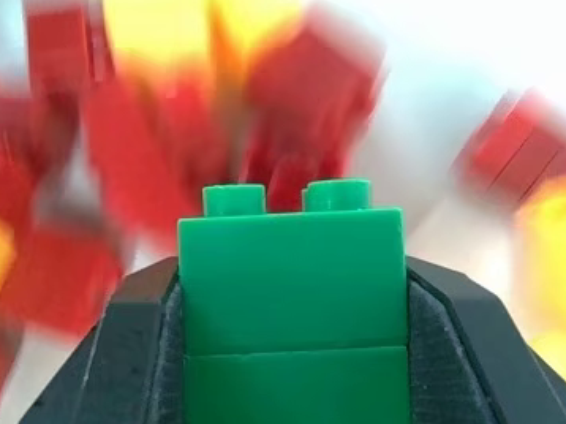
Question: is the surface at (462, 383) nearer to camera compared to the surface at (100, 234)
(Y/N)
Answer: Y

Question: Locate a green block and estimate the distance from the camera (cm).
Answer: (293, 342), 8.6cm

